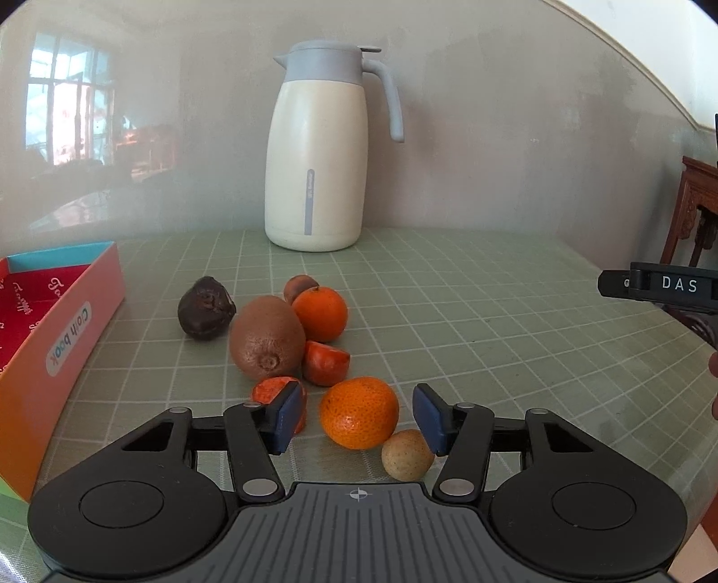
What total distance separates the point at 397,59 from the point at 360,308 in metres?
0.405

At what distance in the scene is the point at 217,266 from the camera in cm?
34.8

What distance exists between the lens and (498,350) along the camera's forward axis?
25.4 centimetres

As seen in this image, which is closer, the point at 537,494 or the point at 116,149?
the point at 537,494

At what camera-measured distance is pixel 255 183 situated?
45.9cm

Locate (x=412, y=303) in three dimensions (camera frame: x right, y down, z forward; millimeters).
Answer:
(50, -7, 311)

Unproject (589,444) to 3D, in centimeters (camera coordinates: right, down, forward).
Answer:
(6.1, 3.5, 6.8)

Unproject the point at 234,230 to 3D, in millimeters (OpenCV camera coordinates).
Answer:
(-182, -117, 456)

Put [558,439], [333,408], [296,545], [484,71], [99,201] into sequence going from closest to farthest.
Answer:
1. [296,545]
2. [558,439]
3. [333,408]
4. [99,201]
5. [484,71]

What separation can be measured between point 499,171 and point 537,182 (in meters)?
0.102

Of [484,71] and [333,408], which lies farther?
[484,71]

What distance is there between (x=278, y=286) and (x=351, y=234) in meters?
0.136

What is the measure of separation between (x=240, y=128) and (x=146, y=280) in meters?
0.262

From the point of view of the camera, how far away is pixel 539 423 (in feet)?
0.273

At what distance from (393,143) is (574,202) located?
44.7cm

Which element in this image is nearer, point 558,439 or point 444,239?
point 558,439

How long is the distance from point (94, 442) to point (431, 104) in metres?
0.581

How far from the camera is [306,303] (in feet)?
0.760

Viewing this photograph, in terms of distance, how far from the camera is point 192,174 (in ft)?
1.398

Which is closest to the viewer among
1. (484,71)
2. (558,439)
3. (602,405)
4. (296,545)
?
(296,545)

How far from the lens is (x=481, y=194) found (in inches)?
21.75

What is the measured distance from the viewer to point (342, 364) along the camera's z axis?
0.200 meters

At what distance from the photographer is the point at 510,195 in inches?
22.31
